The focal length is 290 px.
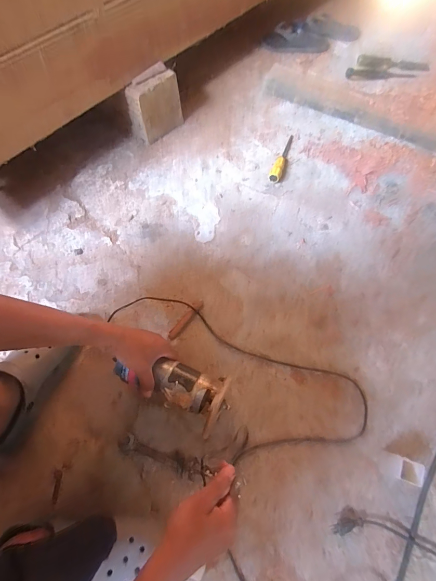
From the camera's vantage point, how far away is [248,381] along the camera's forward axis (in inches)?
22.66

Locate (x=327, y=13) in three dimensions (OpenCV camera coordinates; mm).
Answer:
(424, -1069, 1124)

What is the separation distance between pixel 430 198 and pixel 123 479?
95.5 centimetres

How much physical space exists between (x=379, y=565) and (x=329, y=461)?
15.2 centimetres

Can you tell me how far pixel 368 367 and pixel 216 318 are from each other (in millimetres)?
321

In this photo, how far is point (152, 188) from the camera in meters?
0.817

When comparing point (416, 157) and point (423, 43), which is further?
point (423, 43)

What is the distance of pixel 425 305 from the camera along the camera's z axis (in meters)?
0.617

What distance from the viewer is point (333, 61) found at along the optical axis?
108.0 cm

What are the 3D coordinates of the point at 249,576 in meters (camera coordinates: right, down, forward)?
(0.049, 0.441, 0.446)

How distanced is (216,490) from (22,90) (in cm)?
85.0

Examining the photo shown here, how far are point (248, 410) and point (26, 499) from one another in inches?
16.50

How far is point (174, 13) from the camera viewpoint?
2.592 ft

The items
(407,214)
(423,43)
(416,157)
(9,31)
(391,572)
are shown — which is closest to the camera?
(391,572)

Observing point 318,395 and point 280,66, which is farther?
point 280,66

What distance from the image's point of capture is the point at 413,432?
1.700 feet

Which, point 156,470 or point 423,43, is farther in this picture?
point 423,43

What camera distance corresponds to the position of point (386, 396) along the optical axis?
549 millimetres

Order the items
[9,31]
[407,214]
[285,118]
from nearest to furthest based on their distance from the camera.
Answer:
[9,31] < [407,214] < [285,118]

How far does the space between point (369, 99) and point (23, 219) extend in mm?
1057

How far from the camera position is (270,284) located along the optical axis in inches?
26.05

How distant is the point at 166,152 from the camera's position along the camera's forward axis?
0.882 m

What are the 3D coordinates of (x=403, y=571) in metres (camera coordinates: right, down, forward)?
(0.281, 0.426, 0.437)
